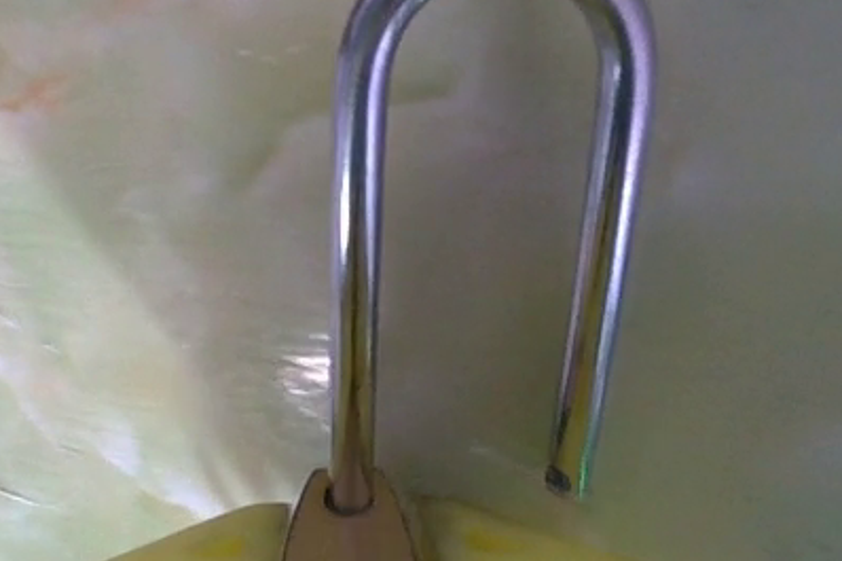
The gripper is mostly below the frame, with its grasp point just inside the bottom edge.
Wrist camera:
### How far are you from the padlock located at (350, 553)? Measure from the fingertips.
0.6 inches

